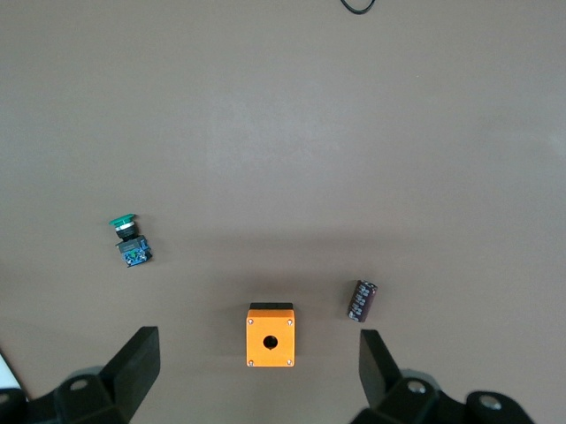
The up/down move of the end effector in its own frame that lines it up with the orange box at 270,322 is 144 mm down.
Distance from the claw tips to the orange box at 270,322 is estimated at 364 mm.
